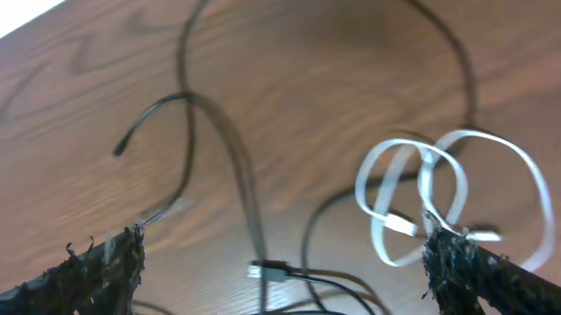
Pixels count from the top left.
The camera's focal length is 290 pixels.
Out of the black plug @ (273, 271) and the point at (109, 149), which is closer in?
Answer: Should be the black plug @ (273, 271).
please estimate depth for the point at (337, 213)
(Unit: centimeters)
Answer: 28.9 cm or so.
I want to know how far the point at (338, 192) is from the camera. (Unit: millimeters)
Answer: Around 290 mm.
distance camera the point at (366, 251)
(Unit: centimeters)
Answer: 28.2 cm from the camera.
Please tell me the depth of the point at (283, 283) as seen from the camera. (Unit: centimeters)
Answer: Its depth is about 29.7 cm.
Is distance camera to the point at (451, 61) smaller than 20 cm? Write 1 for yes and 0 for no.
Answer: 0
